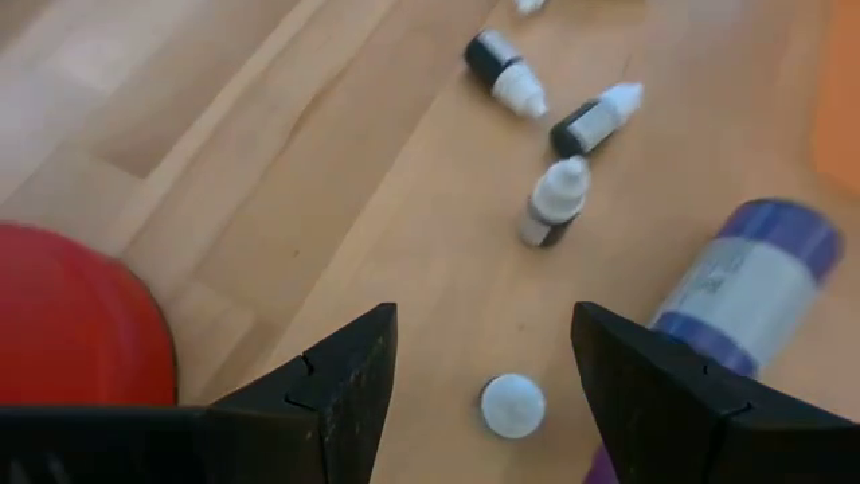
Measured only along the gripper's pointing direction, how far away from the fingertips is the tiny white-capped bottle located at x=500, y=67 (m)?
Approximately 0.110 m.
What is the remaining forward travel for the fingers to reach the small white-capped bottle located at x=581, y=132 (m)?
Approximately 0.086 m.
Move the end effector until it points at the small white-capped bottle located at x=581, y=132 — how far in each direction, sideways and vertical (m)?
Right: 0.049 m, then up: 0.039 m.
